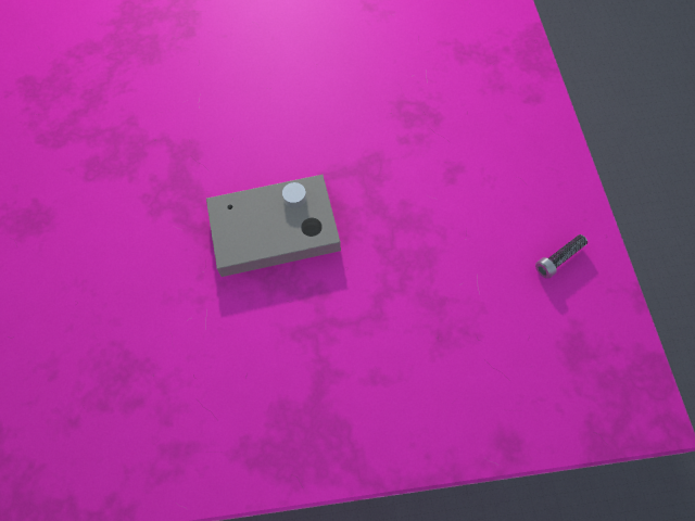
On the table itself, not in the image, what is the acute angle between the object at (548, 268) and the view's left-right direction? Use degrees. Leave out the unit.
37
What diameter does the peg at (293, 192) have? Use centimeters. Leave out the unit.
2
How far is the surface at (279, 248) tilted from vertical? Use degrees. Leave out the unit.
89
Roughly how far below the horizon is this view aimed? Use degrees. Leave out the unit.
66
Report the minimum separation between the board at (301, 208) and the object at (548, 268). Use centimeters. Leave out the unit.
15
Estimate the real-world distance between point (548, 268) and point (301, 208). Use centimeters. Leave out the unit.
19
